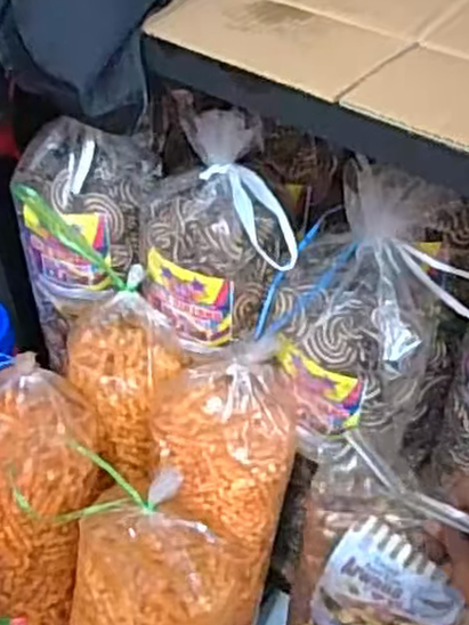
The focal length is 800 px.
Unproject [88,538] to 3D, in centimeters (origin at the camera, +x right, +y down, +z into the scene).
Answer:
(-13.1, 20.3, 70.1)

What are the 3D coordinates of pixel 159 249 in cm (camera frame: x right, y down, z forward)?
(-7.8, -6.4, 82.4)

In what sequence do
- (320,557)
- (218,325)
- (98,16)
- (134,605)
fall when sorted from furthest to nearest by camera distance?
(218,325) → (320,557) → (134,605) → (98,16)

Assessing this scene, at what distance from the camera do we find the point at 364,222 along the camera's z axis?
2.203 ft

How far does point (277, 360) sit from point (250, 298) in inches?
2.99

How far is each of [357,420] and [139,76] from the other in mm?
366

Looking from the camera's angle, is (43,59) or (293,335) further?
(293,335)

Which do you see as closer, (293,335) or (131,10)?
(131,10)

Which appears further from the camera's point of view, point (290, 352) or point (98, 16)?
point (290, 352)

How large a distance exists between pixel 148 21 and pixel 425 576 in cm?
50.3

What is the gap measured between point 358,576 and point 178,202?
0.403 meters

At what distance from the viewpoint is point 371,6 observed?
25.41 inches

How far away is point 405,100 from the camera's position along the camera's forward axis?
0.533 meters

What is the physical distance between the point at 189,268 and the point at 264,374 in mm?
129

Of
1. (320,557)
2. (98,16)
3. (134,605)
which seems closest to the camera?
(98,16)

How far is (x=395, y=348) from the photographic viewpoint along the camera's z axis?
725mm

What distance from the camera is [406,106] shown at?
1.726ft

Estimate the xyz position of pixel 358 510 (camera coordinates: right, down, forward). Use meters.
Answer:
(0.114, 0.182, 0.729)

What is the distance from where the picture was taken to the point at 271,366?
0.775 m

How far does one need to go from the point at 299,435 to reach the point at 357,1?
15.85 inches

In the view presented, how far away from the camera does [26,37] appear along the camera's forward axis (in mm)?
598

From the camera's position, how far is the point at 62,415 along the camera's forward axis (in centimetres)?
75.6

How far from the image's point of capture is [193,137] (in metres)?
0.745
